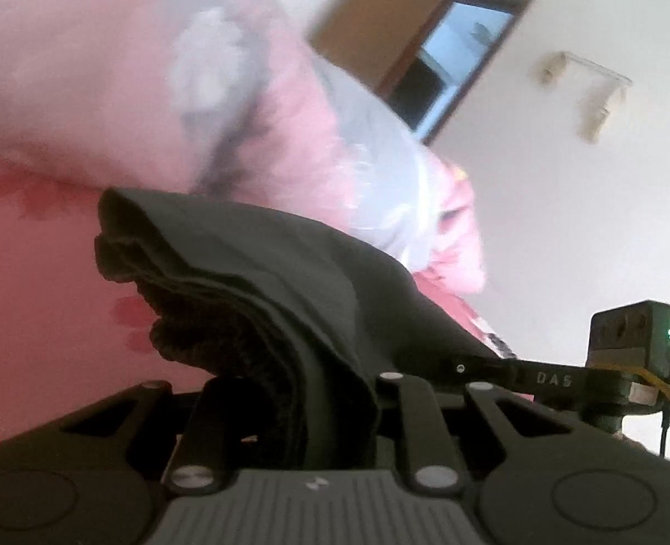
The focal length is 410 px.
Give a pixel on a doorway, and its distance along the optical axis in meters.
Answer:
(450, 48), 2.463 meters

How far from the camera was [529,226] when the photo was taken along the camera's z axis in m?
1.814

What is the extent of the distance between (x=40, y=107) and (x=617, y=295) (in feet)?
6.148

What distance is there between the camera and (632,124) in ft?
4.882

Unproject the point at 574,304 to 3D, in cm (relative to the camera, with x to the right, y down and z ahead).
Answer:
(103.8, 14.2, 156.3)

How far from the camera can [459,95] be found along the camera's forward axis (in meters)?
2.318

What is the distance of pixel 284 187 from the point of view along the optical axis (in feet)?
1.889

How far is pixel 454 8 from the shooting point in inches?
97.34

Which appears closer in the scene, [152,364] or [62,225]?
[152,364]

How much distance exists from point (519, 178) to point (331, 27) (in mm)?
1464

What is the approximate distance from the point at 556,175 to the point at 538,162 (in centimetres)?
12.9

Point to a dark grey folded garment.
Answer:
(268, 280)

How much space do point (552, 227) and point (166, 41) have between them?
1.812m

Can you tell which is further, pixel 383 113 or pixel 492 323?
pixel 492 323

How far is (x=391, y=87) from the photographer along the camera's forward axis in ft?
9.271

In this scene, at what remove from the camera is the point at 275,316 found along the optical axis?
0.298 ft

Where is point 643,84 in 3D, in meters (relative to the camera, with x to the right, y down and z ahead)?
(1.530, -0.895, 1.436)

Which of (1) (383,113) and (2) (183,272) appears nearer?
(2) (183,272)

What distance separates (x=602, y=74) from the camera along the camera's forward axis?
1623 millimetres
